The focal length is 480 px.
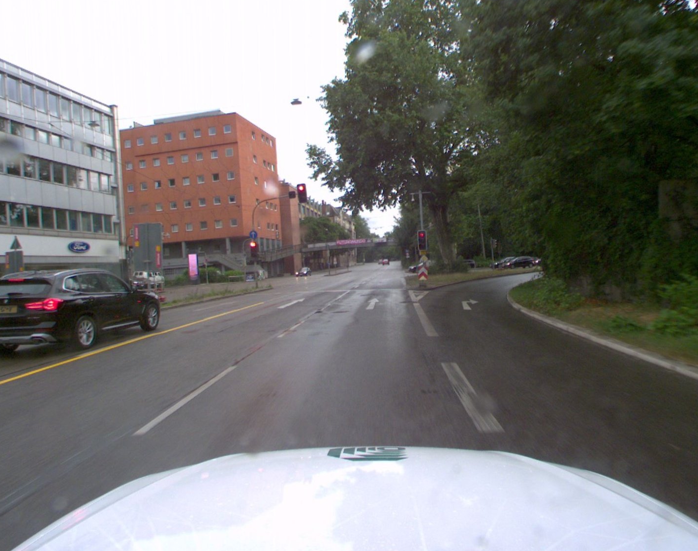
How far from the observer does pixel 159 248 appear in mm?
20268

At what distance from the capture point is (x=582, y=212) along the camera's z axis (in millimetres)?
15811

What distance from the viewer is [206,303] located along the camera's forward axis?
21920 mm

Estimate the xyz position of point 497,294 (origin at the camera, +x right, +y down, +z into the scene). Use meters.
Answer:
(7.17, 0.89, 22.93)

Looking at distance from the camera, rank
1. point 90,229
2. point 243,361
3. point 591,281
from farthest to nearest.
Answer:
point 90,229 → point 591,281 → point 243,361

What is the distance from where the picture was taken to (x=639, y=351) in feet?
23.8

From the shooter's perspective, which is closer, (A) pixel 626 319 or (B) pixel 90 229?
(A) pixel 626 319

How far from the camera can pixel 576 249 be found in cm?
1573

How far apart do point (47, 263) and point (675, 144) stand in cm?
3814

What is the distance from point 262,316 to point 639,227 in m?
11.9

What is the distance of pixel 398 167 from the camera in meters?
34.9

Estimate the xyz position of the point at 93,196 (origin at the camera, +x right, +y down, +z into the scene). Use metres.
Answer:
(-21.10, -6.46, 39.77)

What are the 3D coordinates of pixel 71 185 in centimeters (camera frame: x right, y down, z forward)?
(-2451, -791, 4253)

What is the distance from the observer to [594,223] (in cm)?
1545

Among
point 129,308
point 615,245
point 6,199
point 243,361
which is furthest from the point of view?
point 6,199

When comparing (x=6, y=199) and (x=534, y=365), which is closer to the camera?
(x=534, y=365)

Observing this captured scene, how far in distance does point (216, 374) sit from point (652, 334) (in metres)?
6.83

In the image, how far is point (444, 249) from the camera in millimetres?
44472

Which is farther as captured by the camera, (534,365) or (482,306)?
(482,306)

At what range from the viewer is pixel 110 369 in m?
7.60

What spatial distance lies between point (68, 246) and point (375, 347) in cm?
3589

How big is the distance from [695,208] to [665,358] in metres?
6.54

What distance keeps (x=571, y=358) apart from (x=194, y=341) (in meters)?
7.20
